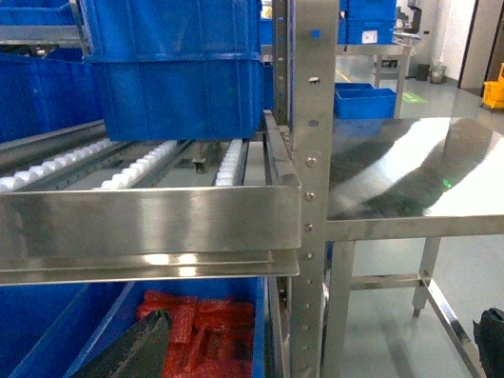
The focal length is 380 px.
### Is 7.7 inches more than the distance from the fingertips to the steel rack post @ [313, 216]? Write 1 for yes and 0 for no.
0

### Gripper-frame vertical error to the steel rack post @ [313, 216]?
down by 6.9 inches

